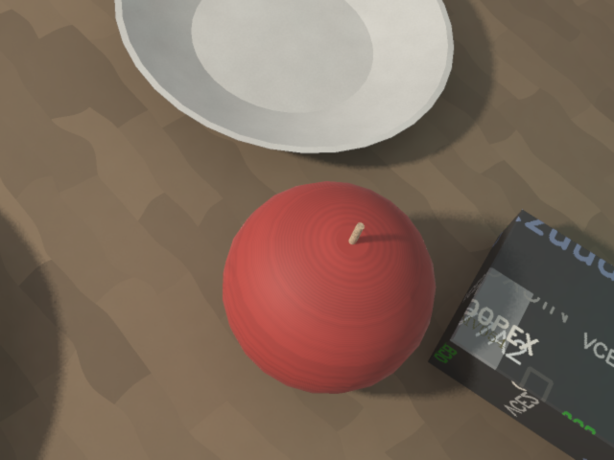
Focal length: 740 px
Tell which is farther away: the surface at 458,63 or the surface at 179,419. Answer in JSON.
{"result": "surface at 458,63"}
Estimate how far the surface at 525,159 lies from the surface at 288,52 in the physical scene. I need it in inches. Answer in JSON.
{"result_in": 5}
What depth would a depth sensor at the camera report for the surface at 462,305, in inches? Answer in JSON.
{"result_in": 12}
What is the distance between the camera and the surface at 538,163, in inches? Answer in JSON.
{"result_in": 15}
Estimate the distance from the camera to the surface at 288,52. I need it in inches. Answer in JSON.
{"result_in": 14}
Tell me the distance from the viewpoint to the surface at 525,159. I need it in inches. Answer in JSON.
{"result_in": 15}
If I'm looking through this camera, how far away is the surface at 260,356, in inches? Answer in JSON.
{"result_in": 10}
